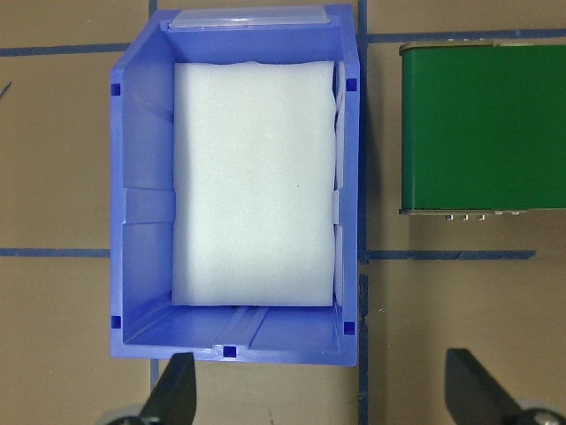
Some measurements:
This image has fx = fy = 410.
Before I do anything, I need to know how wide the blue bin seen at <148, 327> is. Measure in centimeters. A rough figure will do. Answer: 20 centimeters
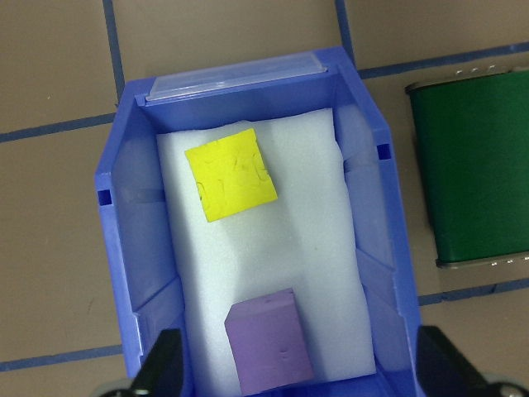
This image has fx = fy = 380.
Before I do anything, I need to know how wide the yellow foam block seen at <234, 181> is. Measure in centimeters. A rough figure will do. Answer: 5 centimeters
